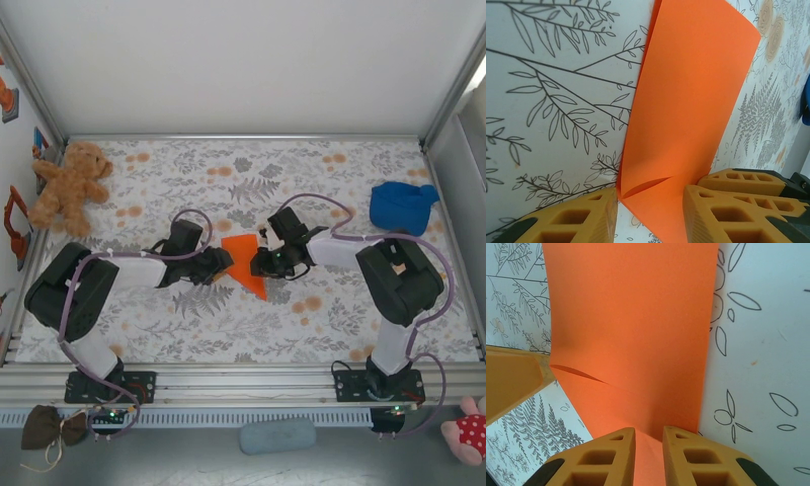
the spot at x=724, y=461 z-depth: 6.2cm
the spot at x=590, y=445 camera distance: 7.3cm
farther item, the spot at x=624, y=399 vs the spot at x=690, y=286: The spot at x=624, y=399
distance between the paper @ x=632, y=329 and the spot at x=624, y=399: 3.7cm
the paper @ x=632, y=329 depth: 8.9cm
the spot at x=686, y=445 range from camera: 7.3cm
shallower of the spot at x=600, y=361 and the spot at x=739, y=404: The spot at x=739, y=404
